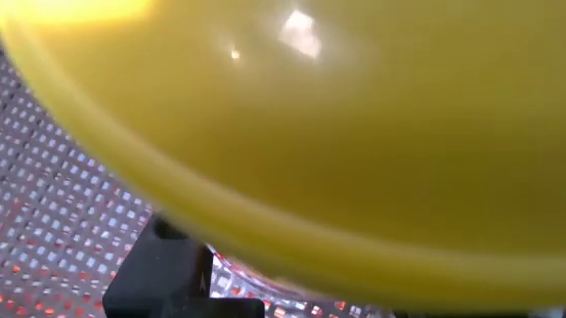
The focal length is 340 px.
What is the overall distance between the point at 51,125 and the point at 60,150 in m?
0.025

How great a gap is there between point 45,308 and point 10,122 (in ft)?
0.495

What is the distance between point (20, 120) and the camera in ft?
0.859

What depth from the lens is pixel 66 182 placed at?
24.7 centimetres

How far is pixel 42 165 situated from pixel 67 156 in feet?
0.068

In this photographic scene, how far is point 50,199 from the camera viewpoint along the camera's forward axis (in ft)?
0.804

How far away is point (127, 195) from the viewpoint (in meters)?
0.245

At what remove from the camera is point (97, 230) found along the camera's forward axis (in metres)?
0.240

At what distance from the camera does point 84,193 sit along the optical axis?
245 mm

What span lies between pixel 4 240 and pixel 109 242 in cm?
8.5

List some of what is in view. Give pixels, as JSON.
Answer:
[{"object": "yellow lid", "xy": [349, 122]}]

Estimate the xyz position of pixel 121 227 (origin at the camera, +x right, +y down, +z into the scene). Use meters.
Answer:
(-0.118, 0.050, 0.239)

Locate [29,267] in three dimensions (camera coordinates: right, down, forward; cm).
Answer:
(-18.9, 8.1, 23.9)

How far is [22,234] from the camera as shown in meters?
0.242

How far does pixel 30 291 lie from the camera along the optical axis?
0.776ft
